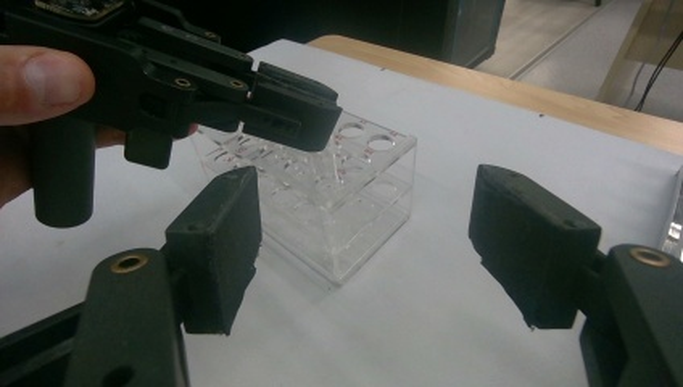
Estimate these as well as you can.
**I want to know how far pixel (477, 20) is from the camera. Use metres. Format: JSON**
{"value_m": 1.598}

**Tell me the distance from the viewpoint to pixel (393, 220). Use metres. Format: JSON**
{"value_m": 0.254}

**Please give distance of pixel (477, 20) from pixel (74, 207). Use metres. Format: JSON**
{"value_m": 1.803}

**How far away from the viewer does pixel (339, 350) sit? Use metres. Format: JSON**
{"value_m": 0.197}

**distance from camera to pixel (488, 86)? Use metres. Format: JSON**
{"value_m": 0.450}

